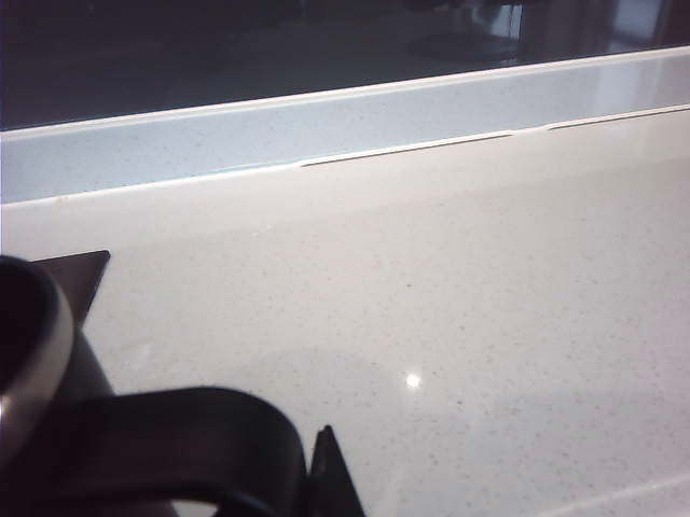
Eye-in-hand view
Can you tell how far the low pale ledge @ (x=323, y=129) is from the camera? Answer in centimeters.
41.5

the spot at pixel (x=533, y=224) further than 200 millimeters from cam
Yes

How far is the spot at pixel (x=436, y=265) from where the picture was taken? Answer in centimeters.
28.7

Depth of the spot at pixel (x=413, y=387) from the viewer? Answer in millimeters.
209

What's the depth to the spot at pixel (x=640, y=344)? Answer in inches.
8.8

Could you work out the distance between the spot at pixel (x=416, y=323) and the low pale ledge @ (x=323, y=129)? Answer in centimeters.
22.8

